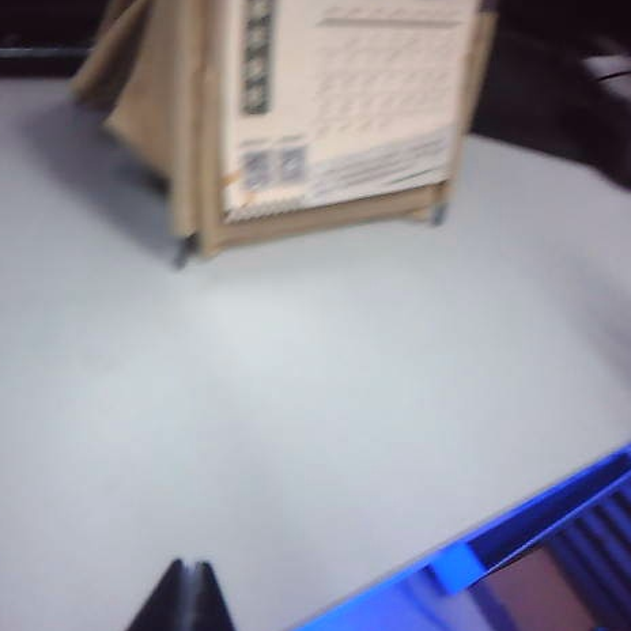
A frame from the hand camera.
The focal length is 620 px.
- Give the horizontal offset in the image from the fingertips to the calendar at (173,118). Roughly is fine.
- 3 centimetres to the left.
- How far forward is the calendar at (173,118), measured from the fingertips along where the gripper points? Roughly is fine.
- 22 centimetres.
